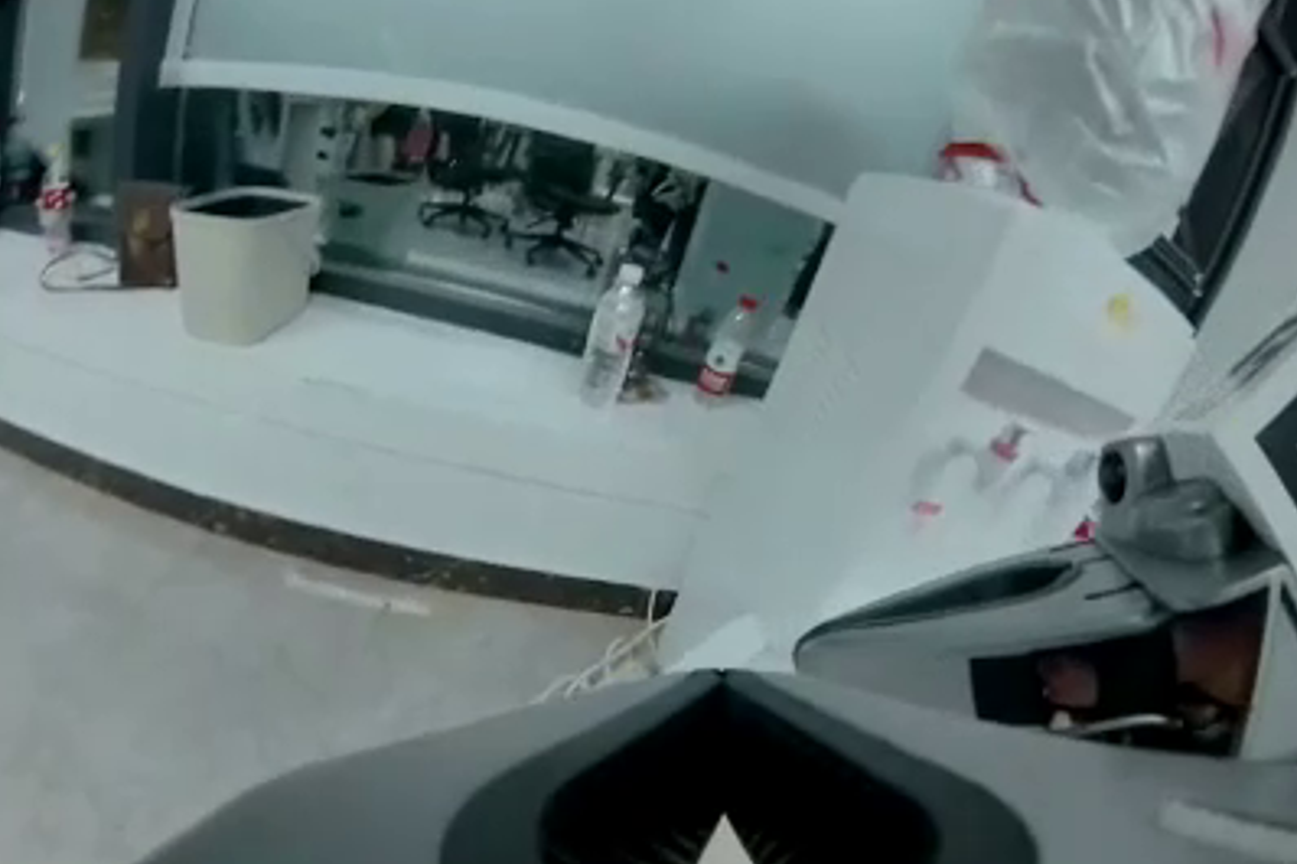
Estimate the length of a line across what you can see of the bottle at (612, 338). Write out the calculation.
True size: about 22.3 cm
Opposite edges: (593, 405), (634, 264)
Size in the image = sqrt((634 - 593)^2 + (405 - 264)^2) = 147 px
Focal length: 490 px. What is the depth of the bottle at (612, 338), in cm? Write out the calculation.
Depth = focal length * true size / size in the image = 490 * 22.3 / 147 = 74.3 cm
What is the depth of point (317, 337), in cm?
66.3
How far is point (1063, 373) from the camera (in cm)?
36.0
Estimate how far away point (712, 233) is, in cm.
98.0
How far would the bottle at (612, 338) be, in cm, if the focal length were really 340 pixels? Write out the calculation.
Depth = focal length * true size / size in the image = 340 * 22.3 / 147 = 51.6 cm
